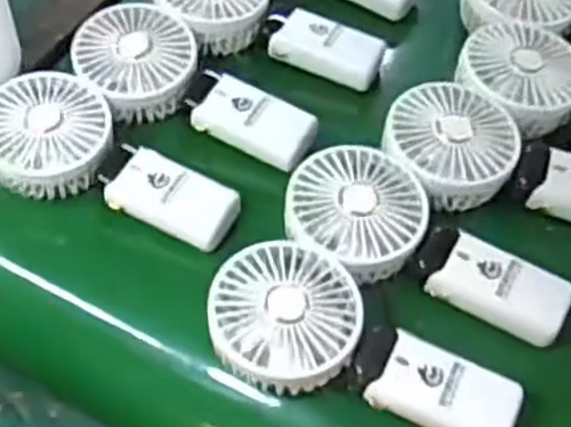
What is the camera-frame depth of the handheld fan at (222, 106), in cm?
59.4
